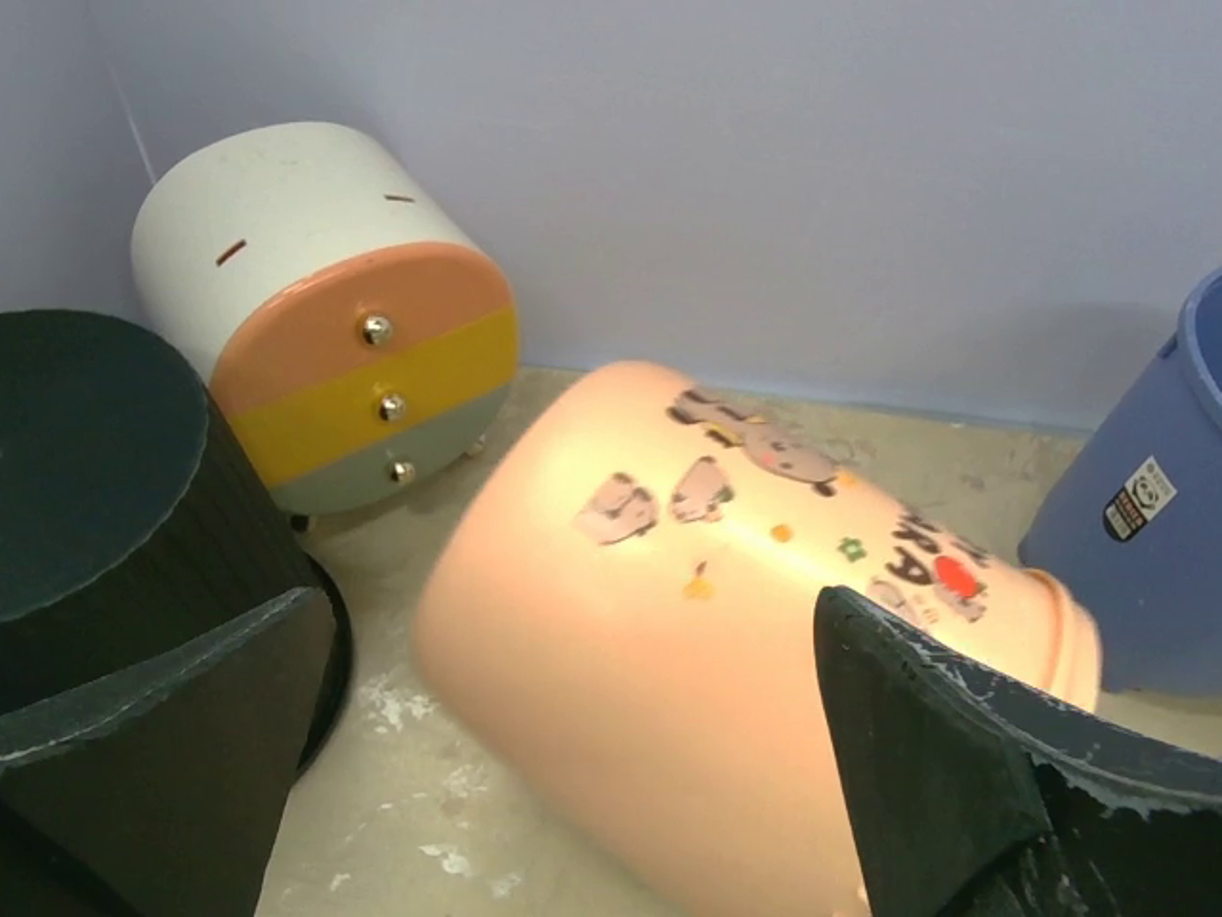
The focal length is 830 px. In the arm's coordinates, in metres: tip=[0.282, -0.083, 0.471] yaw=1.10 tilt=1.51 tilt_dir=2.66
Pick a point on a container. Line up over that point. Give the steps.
Container: at (321, 291)
Where the gripper would land: (543, 854)
Error right in the picture ~ -0.148 m
Error up in the picture ~ 0.310 m
Picture right, in the arm's axes = (cos(yaw), sin(yaw)) = (cos(1.10), sin(1.10)) = (0.454, 0.891)
Picture up, in the arm's axes = (-sin(yaw), cos(yaw)) = (-0.891, 0.454)
Move = error right * picture right + error up * picture up = -0.148 * (0.454, 0.891) + 0.310 * (-0.891, 0.454) = (-0.343, 0.009) m
Target = tip + move = (0.282, -0.083) + (-0.343, 0.009) = (-0.061, -0.074) m
Distance to move = sqrt((-0.343)**2 + 0.009**2) = 0.343 m
Lined up before the move (within 0.02 m)? 0.343 >= 0.02, so no
